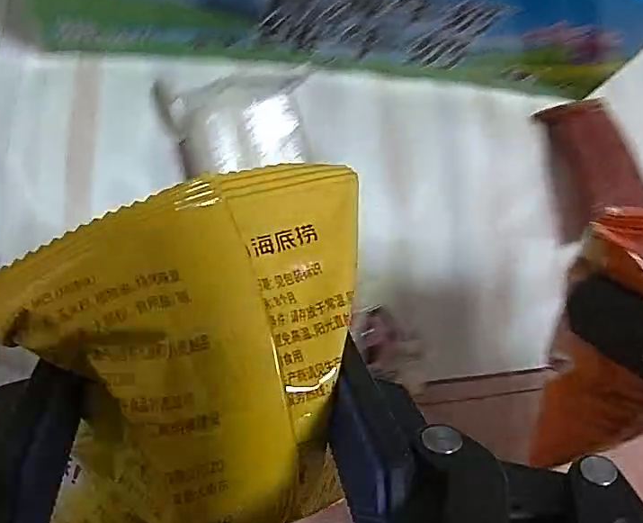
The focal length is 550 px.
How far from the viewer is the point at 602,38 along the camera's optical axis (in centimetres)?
28.1

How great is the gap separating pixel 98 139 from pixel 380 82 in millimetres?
166

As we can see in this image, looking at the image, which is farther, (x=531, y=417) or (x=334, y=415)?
(x=531, y=417)

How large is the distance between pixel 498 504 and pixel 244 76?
27.0 cm

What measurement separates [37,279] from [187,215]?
0.030 m

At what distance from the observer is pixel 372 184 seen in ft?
0.991

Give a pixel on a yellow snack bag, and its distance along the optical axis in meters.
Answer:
(193, 343), 0.089 meters

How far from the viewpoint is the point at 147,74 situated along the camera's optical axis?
0.906 ft

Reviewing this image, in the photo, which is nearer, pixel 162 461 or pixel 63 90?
pixel 162 461

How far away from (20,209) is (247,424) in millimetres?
206

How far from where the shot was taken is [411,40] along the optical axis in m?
0.277

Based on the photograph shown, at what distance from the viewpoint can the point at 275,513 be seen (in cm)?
10.3

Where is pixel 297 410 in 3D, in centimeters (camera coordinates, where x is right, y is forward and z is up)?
(-0.4, 9.8, -2.7)

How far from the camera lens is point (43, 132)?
0.253 m

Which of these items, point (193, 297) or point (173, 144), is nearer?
point (193, 297)

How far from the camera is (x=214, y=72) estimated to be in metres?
0.287

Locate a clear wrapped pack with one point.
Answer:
[246,136]

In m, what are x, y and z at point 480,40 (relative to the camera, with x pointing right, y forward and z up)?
(0.092, 0.279, 0.115)

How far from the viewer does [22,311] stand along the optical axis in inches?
3.39
